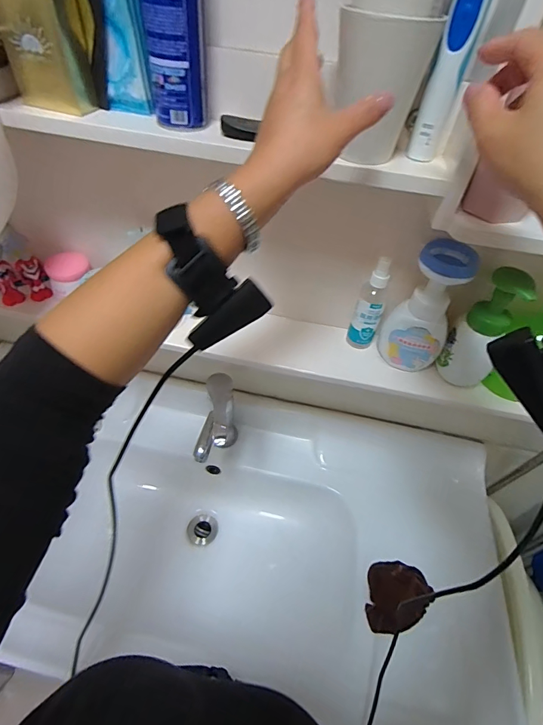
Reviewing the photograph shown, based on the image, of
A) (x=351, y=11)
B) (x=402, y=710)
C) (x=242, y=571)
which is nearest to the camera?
(x=351, y=11)

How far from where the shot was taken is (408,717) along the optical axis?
527 mm

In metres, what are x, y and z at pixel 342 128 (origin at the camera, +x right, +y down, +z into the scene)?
(0.048, -0.159, 0.260)

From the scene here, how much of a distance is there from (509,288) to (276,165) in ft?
1.095

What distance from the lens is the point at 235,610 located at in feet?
2.297

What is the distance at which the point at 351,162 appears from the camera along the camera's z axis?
1.147ft

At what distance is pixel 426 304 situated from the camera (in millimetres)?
474

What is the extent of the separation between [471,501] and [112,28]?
0.815 meters

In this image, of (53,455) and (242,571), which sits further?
(242,571)

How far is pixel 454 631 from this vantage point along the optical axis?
22.48 inches

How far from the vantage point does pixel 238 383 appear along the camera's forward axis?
79.3 centimetres

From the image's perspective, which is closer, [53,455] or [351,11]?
[53,455]

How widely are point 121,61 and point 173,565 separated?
0.794 meters

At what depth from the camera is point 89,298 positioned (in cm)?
24.6

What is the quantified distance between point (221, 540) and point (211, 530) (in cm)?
3.0

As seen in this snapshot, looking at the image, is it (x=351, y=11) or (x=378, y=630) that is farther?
(x=378, y=630)

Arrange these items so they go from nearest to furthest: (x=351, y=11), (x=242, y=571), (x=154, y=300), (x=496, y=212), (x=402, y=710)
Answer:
1. (x=154, y=300)
2. (x=351, y=11)
3. (x=496, y=212)
4. (x=402, y=710)
5. (x=242, y=571)

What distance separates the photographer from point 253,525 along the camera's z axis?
30.93 inches

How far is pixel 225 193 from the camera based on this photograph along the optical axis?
25.2cm

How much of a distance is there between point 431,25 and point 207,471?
72.5 cm

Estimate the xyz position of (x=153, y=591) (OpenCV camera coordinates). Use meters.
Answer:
(-0.224, 0.433, 0.727)

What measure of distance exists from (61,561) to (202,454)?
11.70 inches

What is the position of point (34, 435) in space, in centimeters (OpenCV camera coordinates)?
(-15.3, 4.7, 24.8)
